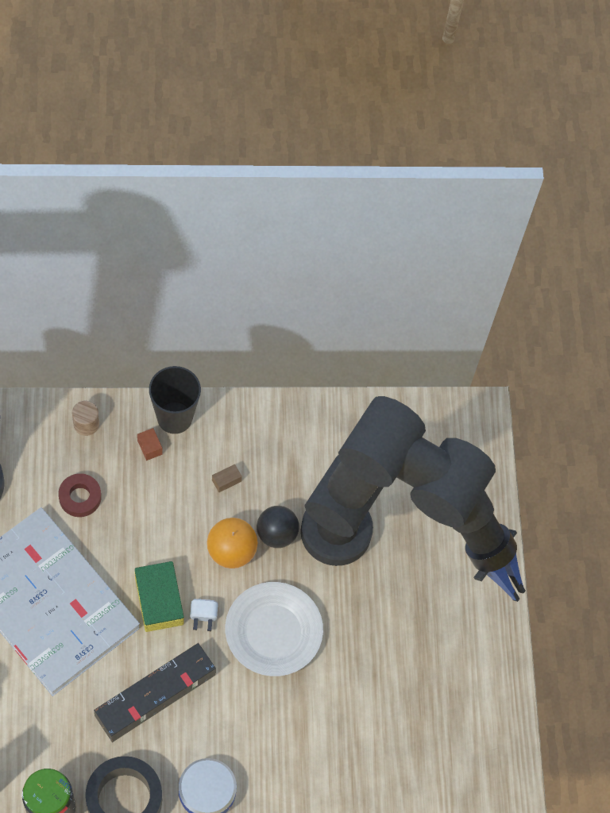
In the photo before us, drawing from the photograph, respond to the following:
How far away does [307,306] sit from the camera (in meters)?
3.120

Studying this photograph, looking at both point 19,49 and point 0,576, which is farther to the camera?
point 19,49

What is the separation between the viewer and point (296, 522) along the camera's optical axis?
2813 mm

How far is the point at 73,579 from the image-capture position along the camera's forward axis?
2779 millimetres

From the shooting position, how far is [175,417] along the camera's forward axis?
283.2 centimetres

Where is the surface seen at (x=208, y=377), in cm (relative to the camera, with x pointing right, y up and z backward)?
(-18.0, 5.4, -336.7)

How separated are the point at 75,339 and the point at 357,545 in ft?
2.316

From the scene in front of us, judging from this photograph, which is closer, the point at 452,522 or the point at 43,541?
the point at 452,522

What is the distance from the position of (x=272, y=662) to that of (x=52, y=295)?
74.9 centimetres

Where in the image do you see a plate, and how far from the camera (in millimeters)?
[274,629], 2789 millimeters

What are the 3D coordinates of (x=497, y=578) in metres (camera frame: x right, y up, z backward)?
(0.278, -0.248, -2.610)

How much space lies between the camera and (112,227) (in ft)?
9.350

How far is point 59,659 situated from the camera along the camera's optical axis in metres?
2.726

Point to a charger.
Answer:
(203, 612)

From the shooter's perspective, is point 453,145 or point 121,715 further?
point 453,145

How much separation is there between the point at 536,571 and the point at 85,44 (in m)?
1.563

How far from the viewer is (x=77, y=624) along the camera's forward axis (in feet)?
9.022

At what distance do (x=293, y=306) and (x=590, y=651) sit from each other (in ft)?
3.242

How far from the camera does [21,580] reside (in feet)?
9.096
